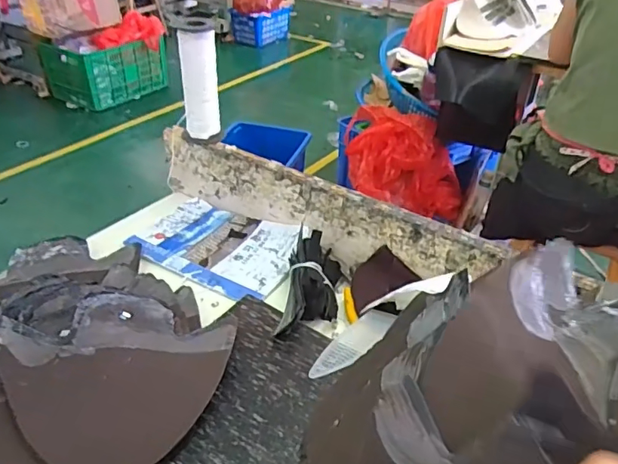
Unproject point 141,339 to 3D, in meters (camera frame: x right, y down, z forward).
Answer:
(-0.153, 0.099, 0.457)

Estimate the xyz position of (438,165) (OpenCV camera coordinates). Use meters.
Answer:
(0.457, -0.228, 1.822)

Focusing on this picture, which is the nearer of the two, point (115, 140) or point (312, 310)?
point (312, 310)

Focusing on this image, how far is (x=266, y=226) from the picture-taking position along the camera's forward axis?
67.9cm

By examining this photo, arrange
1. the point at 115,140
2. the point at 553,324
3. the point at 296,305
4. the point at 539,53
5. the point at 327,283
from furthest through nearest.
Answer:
the point at 115,140 → the point at 539,53 → the point at 327,283 → the point at 296,305 → the point at 553,324

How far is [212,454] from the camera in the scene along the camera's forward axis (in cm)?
39.6

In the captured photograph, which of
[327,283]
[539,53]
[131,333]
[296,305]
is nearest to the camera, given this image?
[131,333]

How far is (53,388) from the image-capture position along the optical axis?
407mm

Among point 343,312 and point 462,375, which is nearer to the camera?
point 462,375

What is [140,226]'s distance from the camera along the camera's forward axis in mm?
673

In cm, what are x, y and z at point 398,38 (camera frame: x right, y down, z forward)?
(34.4, -74.0, 204.2)

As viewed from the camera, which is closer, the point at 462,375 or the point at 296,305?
the point at 462,375

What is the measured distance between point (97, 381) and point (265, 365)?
0.149m

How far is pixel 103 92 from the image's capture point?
2.647 m

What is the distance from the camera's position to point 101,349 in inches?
17.40

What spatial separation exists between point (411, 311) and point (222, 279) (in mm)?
260

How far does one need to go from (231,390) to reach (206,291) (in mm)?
162

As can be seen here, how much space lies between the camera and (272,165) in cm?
64.1

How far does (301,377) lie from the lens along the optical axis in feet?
1.530

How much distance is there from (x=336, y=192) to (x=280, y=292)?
133mm

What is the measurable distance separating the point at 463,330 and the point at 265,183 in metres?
0.363

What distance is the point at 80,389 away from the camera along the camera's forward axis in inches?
16.27

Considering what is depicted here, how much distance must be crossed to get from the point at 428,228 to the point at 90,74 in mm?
2404
